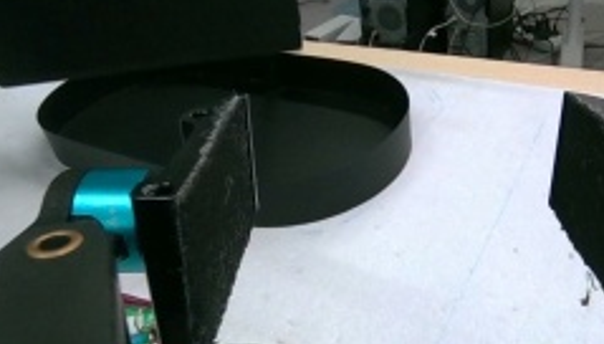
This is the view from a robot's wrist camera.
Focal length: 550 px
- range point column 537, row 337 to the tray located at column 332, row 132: 20.3 centimetres.
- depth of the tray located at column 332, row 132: 38.1 centimetres.
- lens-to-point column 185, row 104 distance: 46.1 centimetres.
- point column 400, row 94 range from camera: 35.8 centimetres.
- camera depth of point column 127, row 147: 41.6 centimetres.
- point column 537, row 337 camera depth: 21.8 centimetres.
